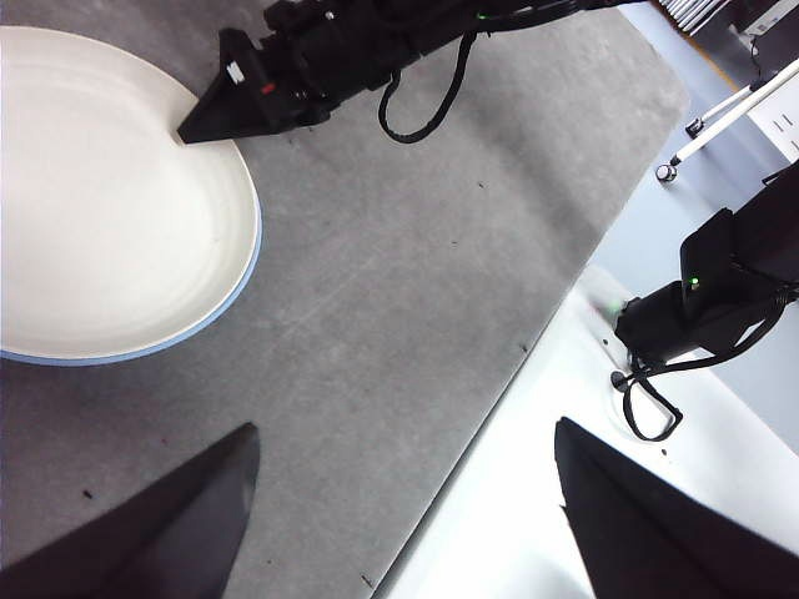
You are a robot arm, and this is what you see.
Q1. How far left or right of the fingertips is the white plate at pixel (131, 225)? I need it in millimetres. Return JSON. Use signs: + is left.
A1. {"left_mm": 161}

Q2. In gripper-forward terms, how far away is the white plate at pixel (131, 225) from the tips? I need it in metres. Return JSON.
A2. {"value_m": 0.219}

